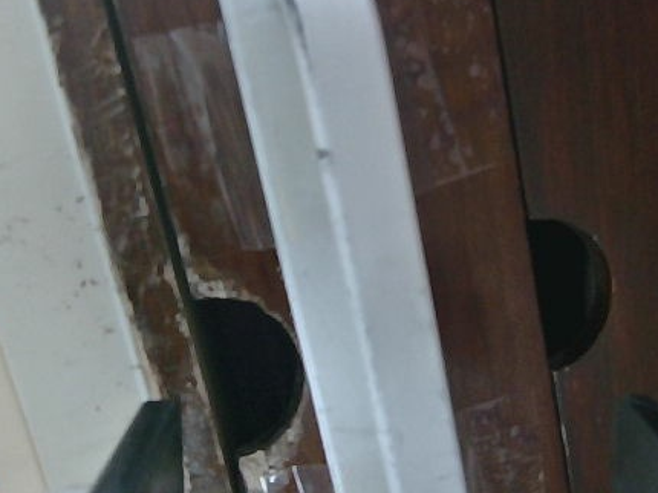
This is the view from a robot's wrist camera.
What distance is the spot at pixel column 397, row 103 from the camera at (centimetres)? about 15.4 centimetres
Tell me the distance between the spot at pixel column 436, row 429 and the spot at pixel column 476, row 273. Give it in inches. about 1.8 inches
